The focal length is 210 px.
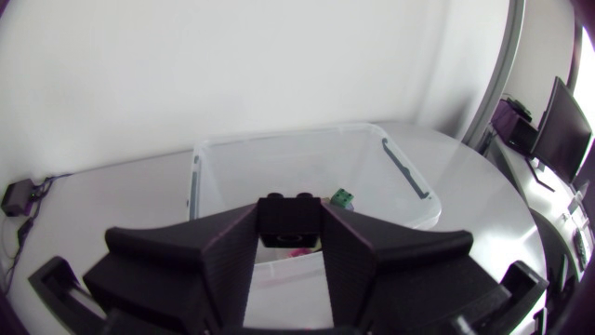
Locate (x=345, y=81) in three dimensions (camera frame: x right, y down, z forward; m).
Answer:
(0.159, -0.197, 0.553)

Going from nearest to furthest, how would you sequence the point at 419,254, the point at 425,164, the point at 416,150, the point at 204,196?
the point at 419,254
the point at 204,196
the point at 425,164
the point at 416,150

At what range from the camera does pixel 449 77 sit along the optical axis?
27.57 inches

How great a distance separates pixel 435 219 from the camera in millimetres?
193

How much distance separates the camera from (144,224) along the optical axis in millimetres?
330

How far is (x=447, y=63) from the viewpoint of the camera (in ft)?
2.107

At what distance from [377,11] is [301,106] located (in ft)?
1.134

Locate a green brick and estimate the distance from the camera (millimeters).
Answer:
(343, 197), 360 millimeters

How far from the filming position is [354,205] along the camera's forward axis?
377 millimetres

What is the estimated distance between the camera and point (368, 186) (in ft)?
1.130

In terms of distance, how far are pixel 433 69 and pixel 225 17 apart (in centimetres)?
75.5

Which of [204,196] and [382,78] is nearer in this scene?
[204,196]

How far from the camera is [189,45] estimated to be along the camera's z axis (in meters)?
0.358

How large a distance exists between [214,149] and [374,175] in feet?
0.832

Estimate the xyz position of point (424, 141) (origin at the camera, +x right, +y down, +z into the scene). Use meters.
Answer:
(0.473, -0.034, 0.627)

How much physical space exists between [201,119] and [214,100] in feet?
0.198

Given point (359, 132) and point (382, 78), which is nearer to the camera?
point (359, 132)

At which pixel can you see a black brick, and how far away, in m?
(285, 216), 0.099 m

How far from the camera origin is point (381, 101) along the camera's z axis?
0.653 m
